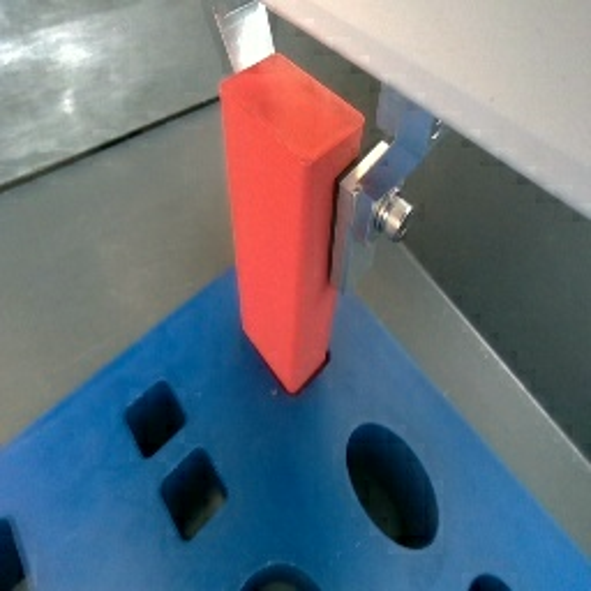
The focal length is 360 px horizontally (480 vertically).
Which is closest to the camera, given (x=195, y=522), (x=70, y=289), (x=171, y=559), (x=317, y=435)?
(x=171, y=559)

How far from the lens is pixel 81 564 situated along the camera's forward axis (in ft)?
0.458

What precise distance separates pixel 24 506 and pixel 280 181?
146 mm

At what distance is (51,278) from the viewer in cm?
26.3

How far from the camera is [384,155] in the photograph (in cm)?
10.6

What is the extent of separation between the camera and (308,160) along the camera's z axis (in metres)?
0.101

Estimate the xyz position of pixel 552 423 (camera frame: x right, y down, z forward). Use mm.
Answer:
(167, 61, 226)

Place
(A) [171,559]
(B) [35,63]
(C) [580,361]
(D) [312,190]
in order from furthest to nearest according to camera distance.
(B) [35,63] → (C) [580,361] → (A) [171,559] → (D) [312,190]

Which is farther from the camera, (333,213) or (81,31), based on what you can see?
(81,31)

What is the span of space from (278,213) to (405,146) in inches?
1.70

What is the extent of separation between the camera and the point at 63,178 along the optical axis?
31.2 centimetres

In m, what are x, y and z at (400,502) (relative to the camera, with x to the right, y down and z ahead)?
(0.059, 0.082, 0.189)

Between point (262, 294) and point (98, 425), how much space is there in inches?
3.51

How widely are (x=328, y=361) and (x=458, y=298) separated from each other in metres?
0.132

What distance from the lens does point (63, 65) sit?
1.023 ft

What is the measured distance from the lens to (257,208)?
0.427ft

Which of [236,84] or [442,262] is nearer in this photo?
[236,84]

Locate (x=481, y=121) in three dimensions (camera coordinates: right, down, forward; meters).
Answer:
(0.036, -0.024, 0.067)

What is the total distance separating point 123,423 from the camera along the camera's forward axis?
166mm

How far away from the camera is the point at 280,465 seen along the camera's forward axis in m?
0.160

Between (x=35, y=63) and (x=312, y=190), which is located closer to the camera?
(x=312, y=190)

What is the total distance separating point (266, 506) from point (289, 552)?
0.65 inches

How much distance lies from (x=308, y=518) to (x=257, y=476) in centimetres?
2.5
